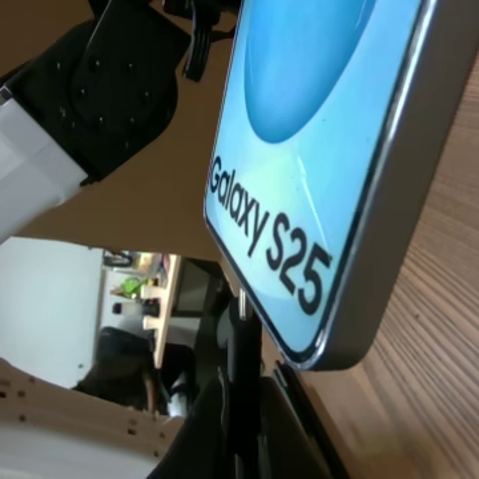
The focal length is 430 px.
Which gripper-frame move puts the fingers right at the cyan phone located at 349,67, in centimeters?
Go 1.3 centimetres right, 6.8 centimetres up and 1.6 centimetres back.

